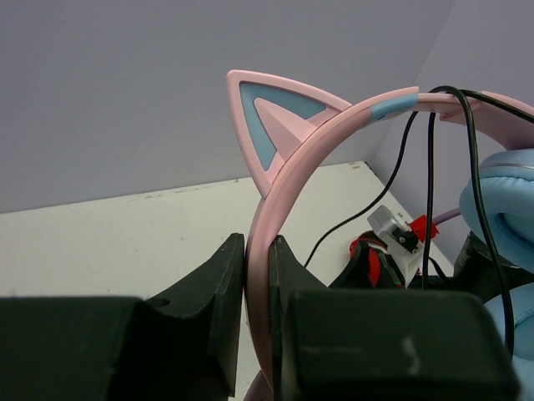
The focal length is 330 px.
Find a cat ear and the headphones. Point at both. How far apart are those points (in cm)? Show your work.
Cat ear: pixel (277, 110), depth ~ 13.7 cm
Headphones: pixel (289, 123), depth ~ 13.7 cm
Offset across the image ~ 0.7 cm
Depth offset = 13.7 - 13.7 = 0.0 cm
Distance = sqrt(offset across the image**2 + depth offset**2) = sqrt(0.7**2 + 0.0**2) = 0.7 cm
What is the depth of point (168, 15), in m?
0.55
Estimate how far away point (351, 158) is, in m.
1.06
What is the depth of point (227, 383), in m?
0.09
